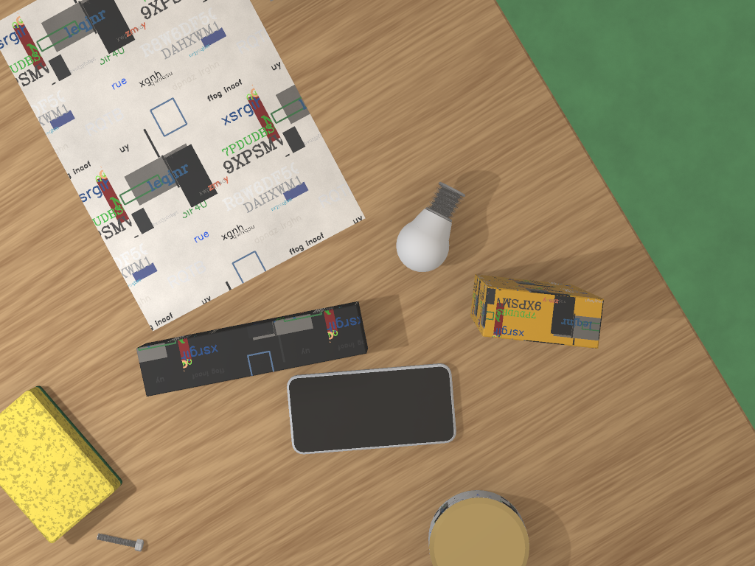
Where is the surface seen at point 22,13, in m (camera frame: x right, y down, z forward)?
(-0.305, -0.231, 0.996)

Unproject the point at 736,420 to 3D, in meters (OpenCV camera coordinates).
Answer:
(0.310, 0.119, 1.003)

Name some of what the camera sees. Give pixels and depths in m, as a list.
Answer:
- phone (371, 408): 1.002 m

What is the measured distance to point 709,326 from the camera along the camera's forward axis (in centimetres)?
163.9

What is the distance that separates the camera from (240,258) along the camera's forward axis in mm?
1004

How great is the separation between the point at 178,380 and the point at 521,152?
1.147 feet

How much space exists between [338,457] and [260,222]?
215 mm

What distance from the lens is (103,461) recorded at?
1014 mm

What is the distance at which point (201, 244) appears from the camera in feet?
3.296

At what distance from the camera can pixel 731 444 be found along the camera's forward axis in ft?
3.296

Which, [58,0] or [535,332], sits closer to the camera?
[535,332]

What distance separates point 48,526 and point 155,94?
381 millimetres

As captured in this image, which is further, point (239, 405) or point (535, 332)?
point (239, 405)

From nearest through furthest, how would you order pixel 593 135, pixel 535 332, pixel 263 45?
pixel 535 332 → pixel 263 45 → pixel 593 135

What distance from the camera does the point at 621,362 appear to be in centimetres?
100.2

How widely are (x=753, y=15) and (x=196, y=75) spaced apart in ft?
3.068

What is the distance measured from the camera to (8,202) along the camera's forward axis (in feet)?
3.302

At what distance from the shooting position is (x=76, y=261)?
1.008m
